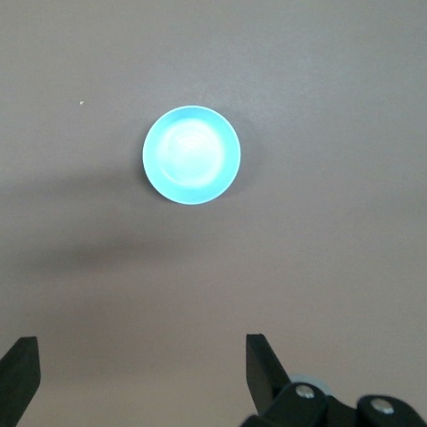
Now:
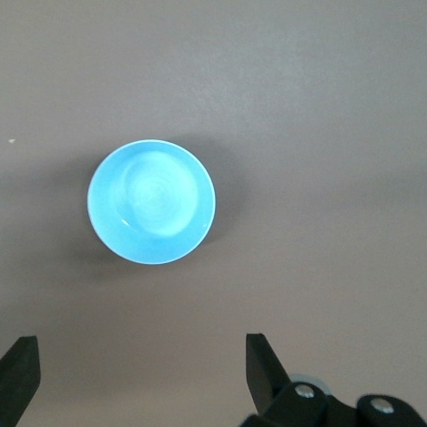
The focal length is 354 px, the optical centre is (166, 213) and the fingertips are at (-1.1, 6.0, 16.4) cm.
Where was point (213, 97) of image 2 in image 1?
[242, 80]
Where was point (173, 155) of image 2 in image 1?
[209, 121]
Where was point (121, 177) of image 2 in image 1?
[166, 138]
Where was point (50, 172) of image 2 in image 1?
[110, 130]
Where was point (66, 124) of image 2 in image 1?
[126, 92]
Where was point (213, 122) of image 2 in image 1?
[241, 99]
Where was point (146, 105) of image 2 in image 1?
[189, 81]
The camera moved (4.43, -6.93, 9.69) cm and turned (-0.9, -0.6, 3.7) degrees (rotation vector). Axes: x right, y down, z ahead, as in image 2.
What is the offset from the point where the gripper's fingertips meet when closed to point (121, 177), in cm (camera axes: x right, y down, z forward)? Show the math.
In image 1: (166, 138)
Lens distortion: small
With the camera's turn undone = (166, 138) rotated by (0.9, 0.6, -3.7) degrees = (165, 132)
Shift in y = 132 - 177 = -45 px
Pixels from centre = 132 - 213 = -81 px
Depth = (focal length · move down - pixels from centre · move ahead) / shift = (354 · (-6.93) - (-81) · 9.69) / (-45) = (-2453.22 - (-784.89)) / (-45) = -1668.33 / (-45) = 37.1 cm
Right of the camera = (x - centre x) · depth / focal length = (121 - 166) · 37.1 / 354 = -4.7 cm
Down from the camera = (y - centre y) · depth / focal length = (177 - 213) · 37.1 / 354 = -3.8 cm
From the fingertips = (right, down, depth) - fingertips = (-4.7, -3.8, 37.1) - (-1.1, 6.0, 16.4) = (-3.6, -9.8, 20.7) cm
Between the fingers? no
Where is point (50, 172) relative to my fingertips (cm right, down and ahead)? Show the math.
In image 1: (110, 130)
Lens distortion: small
With the camera's turn undone = (110, 130) rotated by (0.9, 0.6, -3.7) degrees = (108, 128)
Shift in x = 108 - 50 = 58 px
Pixels from centre = 108 - 166 = -58 px
Depth = (focal length · move right - pixels from centre · move ahead) / shift = (354 · 4.43 - (-58) · 9.69) / 58 = (1568.22 - (-562.02)) / 58 = 2130.24 / 58 = 36.7 cm
Right of the camera = (x - centre x) · depth / focal length = (50 - 166) · 36.7 / 354 = -12.0 cm
Down from the camera = (y - centre y) · depth / focal length = (172 - 213) · 36.7 / 354 = -4.3 cm
From the fingertips = (right, down, depth) - fingertips = (-12.0, -4.3, 36.7) - (-1.1, 6.0, 16.4) = (-10.9, -10.3, 20.3) cm
Between the fingers? no
